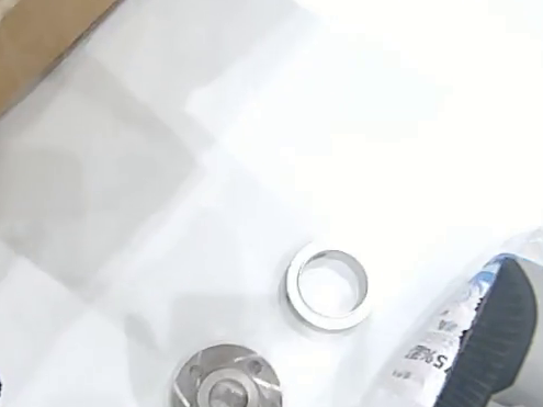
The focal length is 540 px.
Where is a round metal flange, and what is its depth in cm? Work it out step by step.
Position in the image: (228, 398)
Edges: (171, 400), (281, 400)
Size in pixels = 281 - 171 = 110 px
Physical size ≈ 5.5 cm
Distance from the camera = focal length × physical size / size in pixels = 540 × 5.5 / 110 = 27.0 cm
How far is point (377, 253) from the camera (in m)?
0.297
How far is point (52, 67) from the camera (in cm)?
32.0
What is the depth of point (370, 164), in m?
0.311
